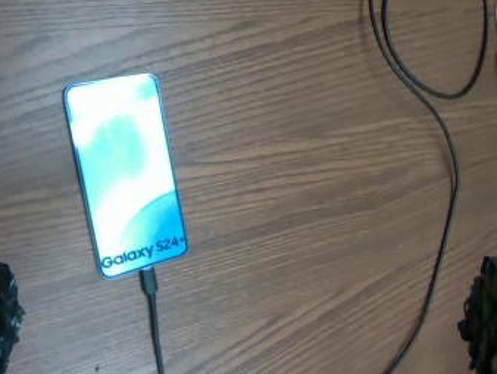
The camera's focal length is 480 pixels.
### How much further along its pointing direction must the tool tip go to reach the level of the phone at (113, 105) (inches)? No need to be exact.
Approx. 11in

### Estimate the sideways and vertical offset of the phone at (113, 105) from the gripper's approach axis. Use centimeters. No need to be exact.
Left 11cm / down 9cm

